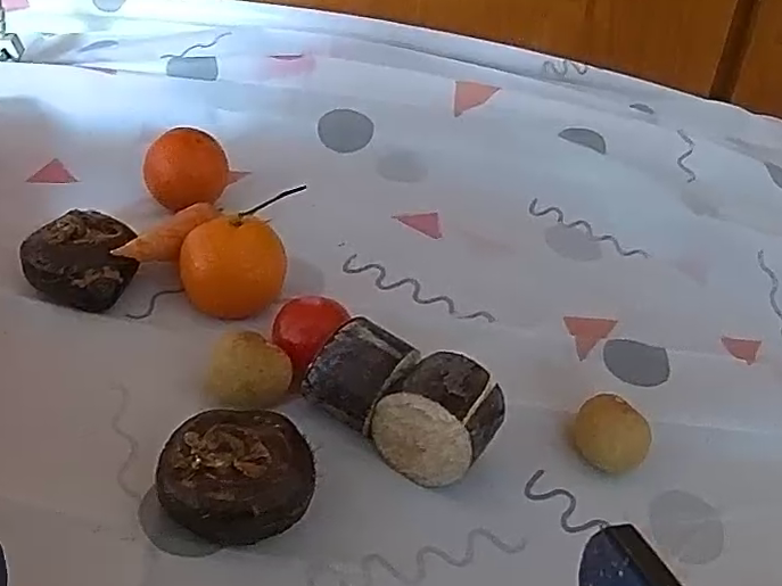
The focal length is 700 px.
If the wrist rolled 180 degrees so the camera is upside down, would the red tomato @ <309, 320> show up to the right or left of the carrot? left
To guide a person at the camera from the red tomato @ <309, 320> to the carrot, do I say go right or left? left
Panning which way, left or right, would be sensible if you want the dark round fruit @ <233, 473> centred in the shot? left
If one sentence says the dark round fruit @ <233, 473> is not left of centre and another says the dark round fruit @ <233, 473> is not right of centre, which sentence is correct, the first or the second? the second
